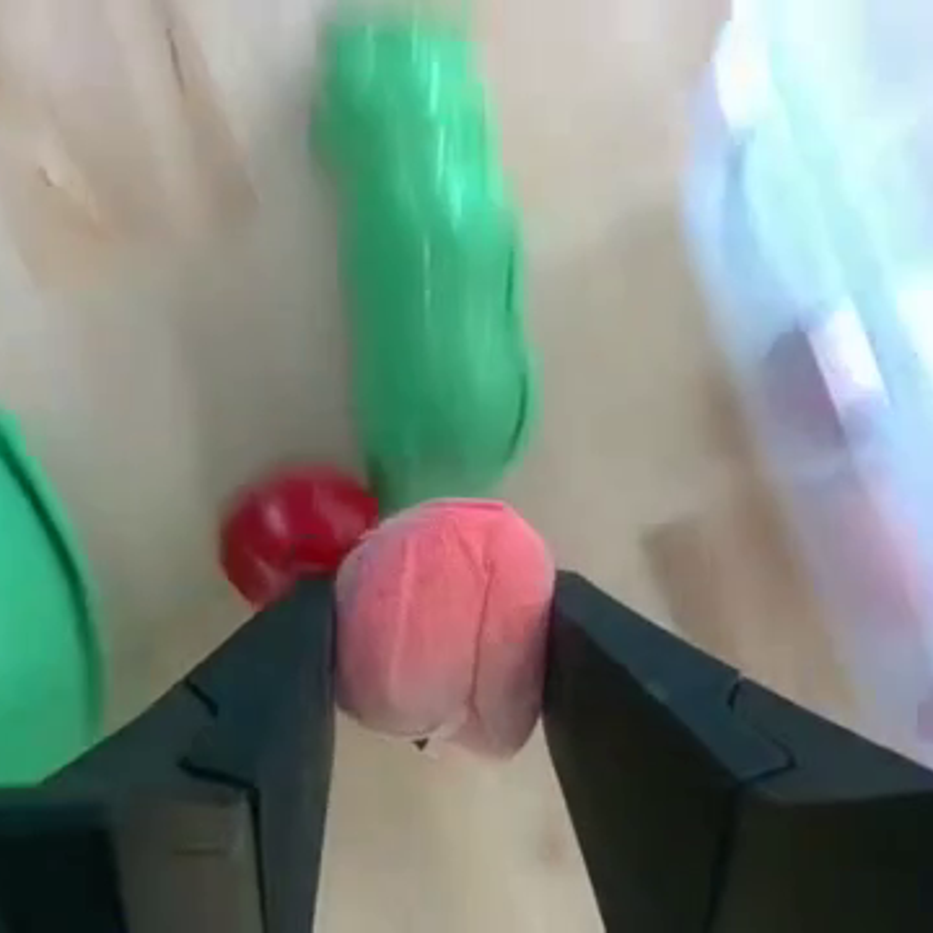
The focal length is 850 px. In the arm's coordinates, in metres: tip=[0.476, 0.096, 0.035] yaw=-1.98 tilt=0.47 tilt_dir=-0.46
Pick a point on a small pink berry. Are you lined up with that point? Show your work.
Small pink berry: pixel (436, 623)
Spot straight below the gripper: (458, 611)
Gap right in the picture ~ -0.004 m
Gap up in the picture ~ 0.000 m
Picture right, in the arm's axes = (cos(yaw), sin(yaw)) = (cos(-1.98), sin(-1.98)) = (-0.398, -0.917)
Picture up, in the arm's axes = (-sin(yaw), cos(yaw)) = (0.917, -0.398)
Move = gap right * picture right + gap up * picture up = -0.004 * (-0.398, -0.917) + 0.000 * (0.917, -0.398) = (0.002, 0.004) m
Goal = tip + move = (0.476, 0.096) + (0.002, 0.004) = (0.478, 0.100) m
Length of the move = sqrt(0.002**2 + 0.004**2) = 0.004 m
Lined up (within 0.02 m)? 0.004 < 0.02, so yes
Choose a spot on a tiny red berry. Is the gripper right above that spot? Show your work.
Tiny red berry: pixel (296, 529)
Spot straight below the gripper: (458, 611)
Gap right in the picture ~ -0.023 m
Gap up in the picture ~ 0.012 m
Picture right, in the arm's axes = (cos(yaw), sin(yaw)) = (cos(-1.98), sin(-1.98)) = (-0.398, -0.917)
Picture up, in the arm's axes = (-sin(yaw), cos(yaw)) = (0.917, -0.398)
Move = gap right * picture right + gap up * picture up = -0.023 * (-0.398, -0.917) + 0.012 * (0.917, -0.398) = (0.020, 0.016) m
Goal = tip + move = (0.476, 0.096) + (0.020, 0.016) = (0.496, 0.112) m
Length of the move = sqrt(0.020**2 + 0.016**2) = 0.026 m
Lined up (within 0.02 m)? 0.026 >= 0.02, so no
